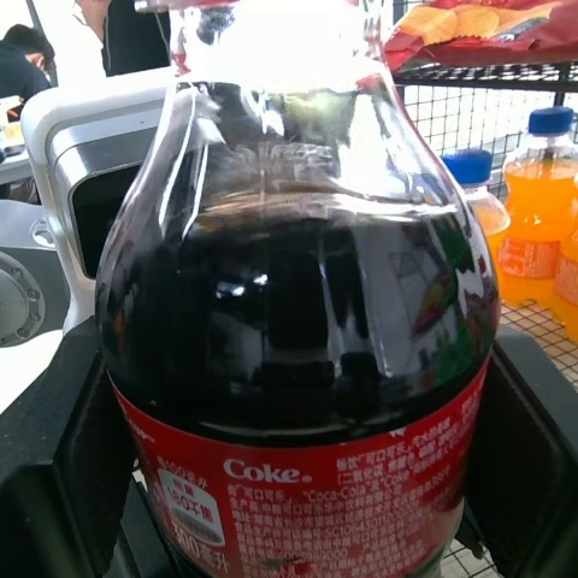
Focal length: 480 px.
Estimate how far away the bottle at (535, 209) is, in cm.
37.2
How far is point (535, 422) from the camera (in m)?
0.062
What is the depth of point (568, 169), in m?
0.341
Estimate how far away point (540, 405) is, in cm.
6.2
